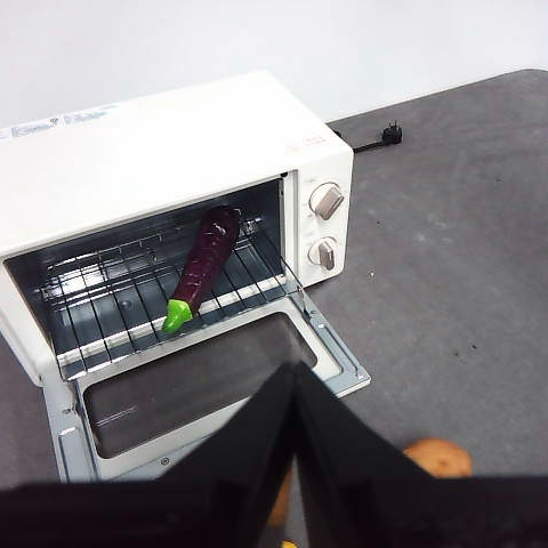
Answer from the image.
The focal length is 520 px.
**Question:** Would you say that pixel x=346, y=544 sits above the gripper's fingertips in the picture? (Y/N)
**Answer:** N.

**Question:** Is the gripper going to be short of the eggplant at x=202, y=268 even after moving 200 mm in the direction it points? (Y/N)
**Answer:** Y.

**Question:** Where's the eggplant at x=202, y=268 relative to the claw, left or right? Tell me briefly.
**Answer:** Left, as far as I can tell.

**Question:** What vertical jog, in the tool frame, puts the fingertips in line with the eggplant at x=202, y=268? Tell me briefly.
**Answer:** The gripper should go 108 mm down.

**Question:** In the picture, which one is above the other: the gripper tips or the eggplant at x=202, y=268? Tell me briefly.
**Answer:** In the picture, the eggplant at x=202, y=268 is above the gripper tips.

